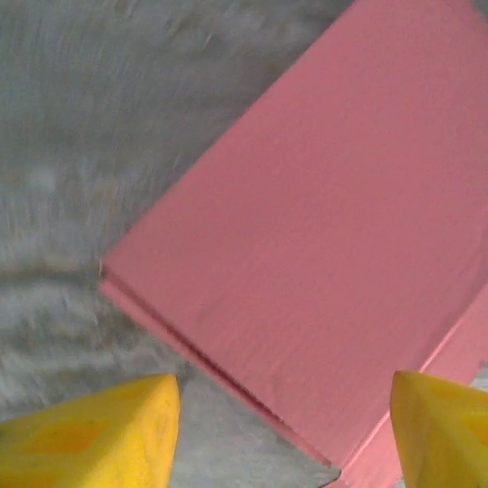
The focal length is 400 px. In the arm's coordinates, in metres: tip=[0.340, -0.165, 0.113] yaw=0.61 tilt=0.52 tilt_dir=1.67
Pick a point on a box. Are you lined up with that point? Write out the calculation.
Box: pixel (354, 224)
Where the gripper would land: (236, 332)
Error right in the picture ≈ 0.051 m
Error up in the picture ≈ 0.043 m
Picture right, in the arm's axes = (cos(yaw), sin(yaw)) = (cos(0.61), sin(0.61)) = (0.820, 0.573)
Picture up, in the arm's axes = (-sin(yaw), cos(yaw)) = (-0.573, 0.820)
Move = error right × picture right + error up × picture up = 0.051 × (0.820, 0.573) + 0.043 × (-0.573, 0.820) = (0.017, 0.064) m
Target = tip + move = (0.340, -0.165) + (0.017, 0.064) = (0.357, -0.101) m
Length of the move = √(0.017² + 0.064²) = 0.066 m
Lined up (within 0.02 m)? 0.066 ≥ 0.02, so no
